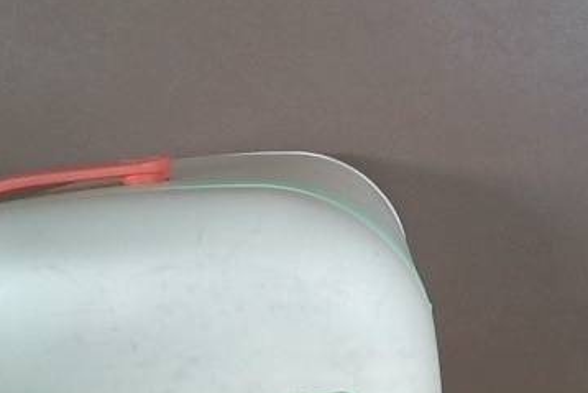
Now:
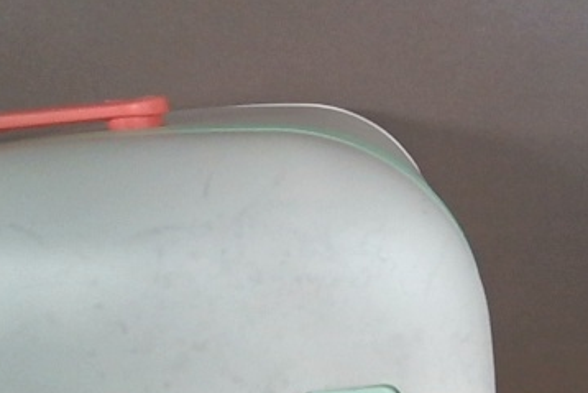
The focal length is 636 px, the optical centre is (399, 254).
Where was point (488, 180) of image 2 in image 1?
[459, 215]
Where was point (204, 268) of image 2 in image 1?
[198, 299]
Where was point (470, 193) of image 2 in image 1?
[443, 226]
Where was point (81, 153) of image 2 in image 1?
[102, 207]
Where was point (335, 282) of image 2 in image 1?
[302, 309]
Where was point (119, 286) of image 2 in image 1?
[131, 313]
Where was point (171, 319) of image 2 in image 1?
[172, 339]
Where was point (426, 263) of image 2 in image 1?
[375, 294]
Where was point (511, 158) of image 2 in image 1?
[479, 195]
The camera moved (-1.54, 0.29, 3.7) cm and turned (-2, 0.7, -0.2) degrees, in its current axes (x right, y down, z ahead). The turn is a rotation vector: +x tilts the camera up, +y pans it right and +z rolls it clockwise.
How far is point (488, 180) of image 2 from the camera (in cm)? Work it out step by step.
In image 1: (459, 215)
Lens distortion: small
Corrected for the turn = (459, 215) rotated by (2, -0.7, 0.2) degrees = (451, 193)
Shift in x = 451 - 488 = -37 px
Pixels from centre = 451 - 399 = 52 px
Depth = (focal length * move right - pixels from centre * move ahead) / shift = (636 * (-1.54) - 52 * 3.7) / (-37) = (-979.44 - 192.4) / (-37) = -1171.84 / (-37) = 31.7 cm
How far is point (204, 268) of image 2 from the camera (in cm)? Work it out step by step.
In image 1: (198, 299)
Lens distortion: small
Corrected for the turn = (198, 299) rotated by (2, -0.7, 0.2) degrees = (190, 276)
Shift in x = 190 - 204 = -14 px
Pixels from centre = 190 - 399 = -209 px
Depth = (focal length * move right - pixels from centre * move ahead) / shift = (636 * (-1.54) - (-209) * 3.7) / (-14) = (-979.44 - (-773.3)) / (-14) = -206.14 / (-14) = 14.7 cm
